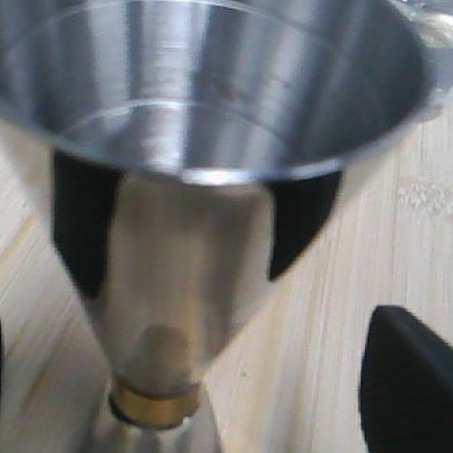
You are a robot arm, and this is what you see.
- my fingertips and the jigger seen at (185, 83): how far apart?
- About 0.048 metres.
